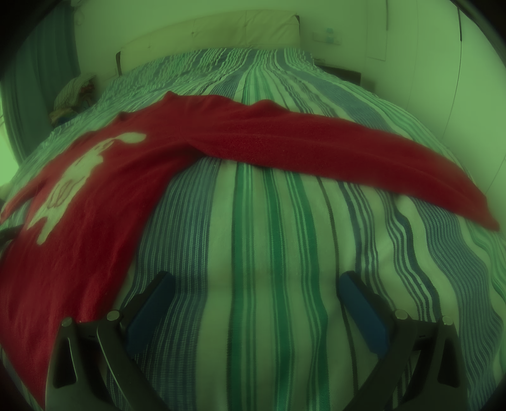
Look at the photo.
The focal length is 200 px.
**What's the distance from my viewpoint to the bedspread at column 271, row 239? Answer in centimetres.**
9.9

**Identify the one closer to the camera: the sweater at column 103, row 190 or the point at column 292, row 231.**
point at column 292, row 231

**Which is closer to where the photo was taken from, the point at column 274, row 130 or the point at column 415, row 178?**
point at column 415, row 178

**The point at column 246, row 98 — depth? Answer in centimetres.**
25.8

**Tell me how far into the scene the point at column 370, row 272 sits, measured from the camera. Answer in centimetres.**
8.2

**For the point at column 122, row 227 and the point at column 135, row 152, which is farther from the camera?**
point at column 135, row 152

